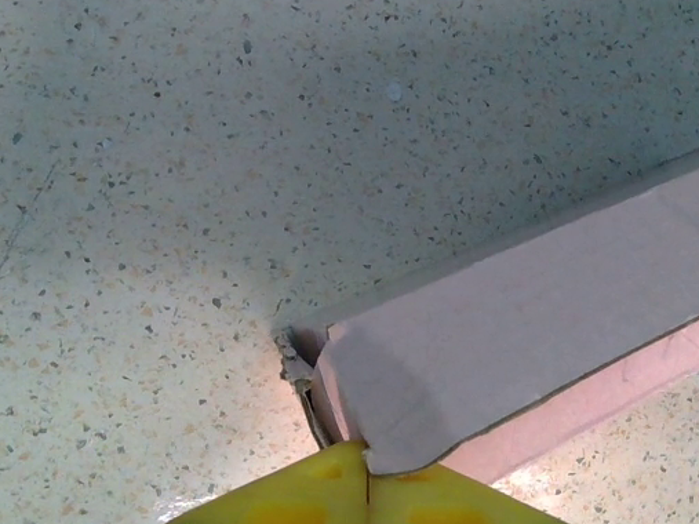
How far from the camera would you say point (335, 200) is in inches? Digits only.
9.0
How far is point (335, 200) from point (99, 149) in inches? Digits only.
3.7
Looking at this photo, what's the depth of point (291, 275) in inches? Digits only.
8.8
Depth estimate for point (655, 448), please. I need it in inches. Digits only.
9.9
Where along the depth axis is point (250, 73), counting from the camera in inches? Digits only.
8.8
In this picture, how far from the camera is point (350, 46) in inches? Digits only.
9.1
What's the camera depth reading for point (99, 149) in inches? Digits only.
8.3
